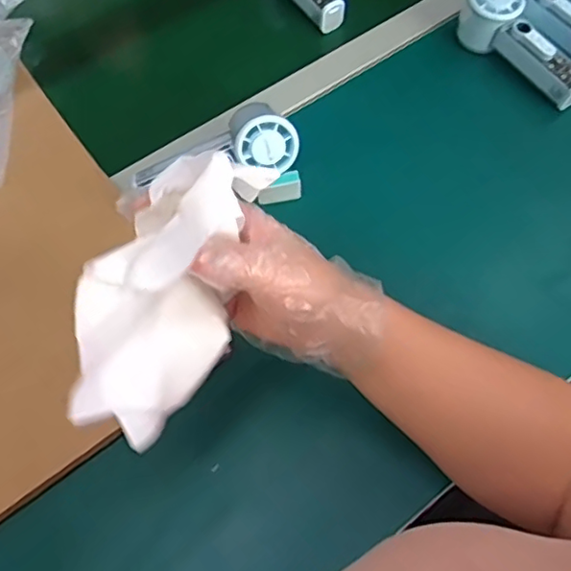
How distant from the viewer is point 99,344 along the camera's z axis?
334mm

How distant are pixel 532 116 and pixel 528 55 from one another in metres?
0.078

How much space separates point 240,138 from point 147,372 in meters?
0.252

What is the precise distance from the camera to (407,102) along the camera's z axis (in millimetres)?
676

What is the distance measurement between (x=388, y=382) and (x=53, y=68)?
1.332 metres

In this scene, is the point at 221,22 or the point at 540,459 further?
the point at 221,22

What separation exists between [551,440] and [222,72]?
121.8 centimetres

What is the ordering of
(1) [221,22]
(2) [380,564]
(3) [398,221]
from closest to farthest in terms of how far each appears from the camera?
1. (2) [380,564]
2. (3) [398,221]
3. (1) [221,22]

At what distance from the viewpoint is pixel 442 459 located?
419mm

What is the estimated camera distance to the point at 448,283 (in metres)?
0.757

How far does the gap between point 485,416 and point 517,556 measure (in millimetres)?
113

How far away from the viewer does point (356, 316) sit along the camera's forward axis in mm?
343

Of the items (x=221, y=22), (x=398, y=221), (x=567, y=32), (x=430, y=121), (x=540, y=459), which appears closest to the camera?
(x=540, y=459)

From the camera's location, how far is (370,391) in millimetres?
410

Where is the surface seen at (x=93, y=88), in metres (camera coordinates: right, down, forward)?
(-0.483, -0.495, 1.443)

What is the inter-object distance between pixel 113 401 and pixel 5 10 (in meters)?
0.527

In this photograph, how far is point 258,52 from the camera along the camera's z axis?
1.323 m

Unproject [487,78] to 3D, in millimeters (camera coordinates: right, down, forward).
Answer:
(219, -226, 631)

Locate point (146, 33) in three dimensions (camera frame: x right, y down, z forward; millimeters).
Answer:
(-337, -611, 1374)

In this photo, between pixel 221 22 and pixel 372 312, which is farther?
pixel 221 22

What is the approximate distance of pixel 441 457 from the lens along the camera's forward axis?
16.46 inches

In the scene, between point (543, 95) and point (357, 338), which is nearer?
point (357, 338)

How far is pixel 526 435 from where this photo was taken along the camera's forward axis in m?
0.394
